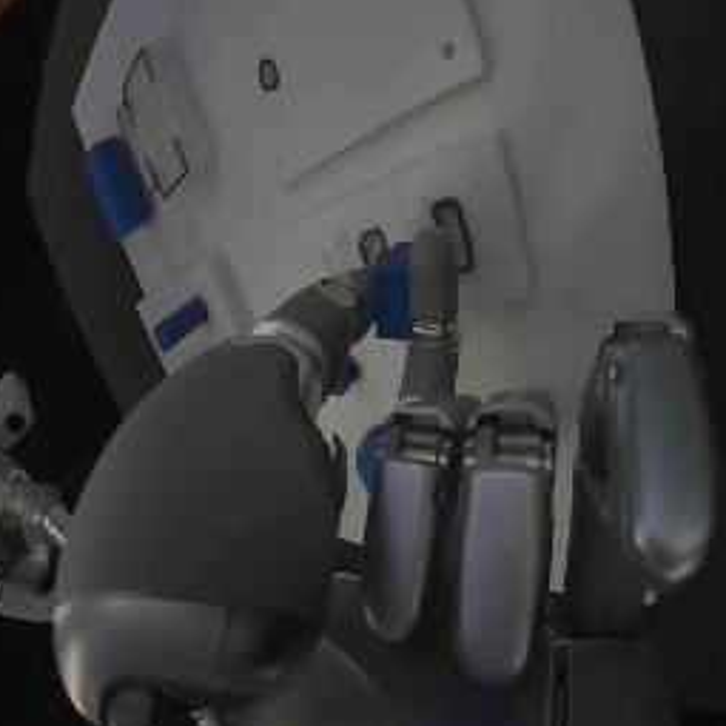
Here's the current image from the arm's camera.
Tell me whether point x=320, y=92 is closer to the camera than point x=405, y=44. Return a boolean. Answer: False
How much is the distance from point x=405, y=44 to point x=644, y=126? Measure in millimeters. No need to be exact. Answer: 83 mm.
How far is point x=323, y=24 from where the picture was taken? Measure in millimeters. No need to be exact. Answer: 130 mm.
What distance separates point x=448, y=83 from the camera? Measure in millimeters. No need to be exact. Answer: 118 mm.
